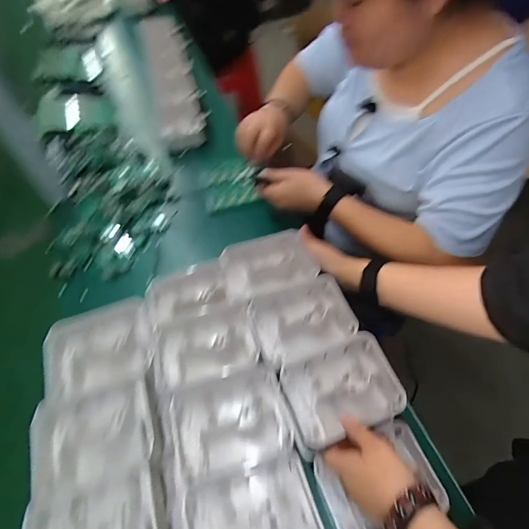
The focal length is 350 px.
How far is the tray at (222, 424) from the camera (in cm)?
41.1
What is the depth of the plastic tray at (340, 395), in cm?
43.4
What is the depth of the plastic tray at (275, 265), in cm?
53.6
